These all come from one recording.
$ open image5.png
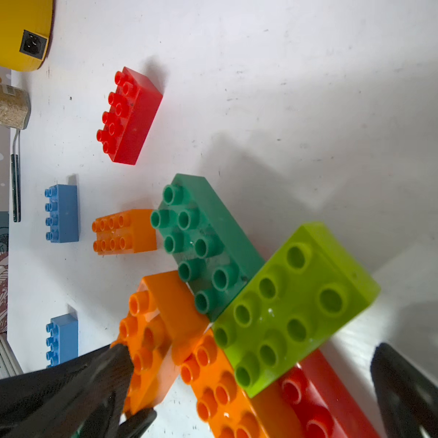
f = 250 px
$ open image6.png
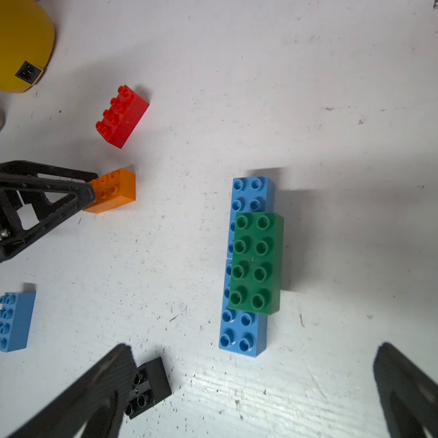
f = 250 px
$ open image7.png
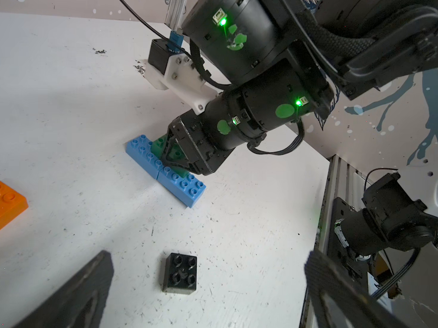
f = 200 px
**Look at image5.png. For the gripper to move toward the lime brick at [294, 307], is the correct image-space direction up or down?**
up

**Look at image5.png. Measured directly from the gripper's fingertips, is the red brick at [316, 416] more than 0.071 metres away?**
no

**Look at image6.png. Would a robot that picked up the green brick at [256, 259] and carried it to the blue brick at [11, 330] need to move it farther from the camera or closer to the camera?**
farther

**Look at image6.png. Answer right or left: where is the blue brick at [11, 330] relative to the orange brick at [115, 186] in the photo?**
left

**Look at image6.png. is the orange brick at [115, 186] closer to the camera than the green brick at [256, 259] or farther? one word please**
farther

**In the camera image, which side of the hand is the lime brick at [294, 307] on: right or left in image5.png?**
right

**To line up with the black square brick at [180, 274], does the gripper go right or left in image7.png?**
left

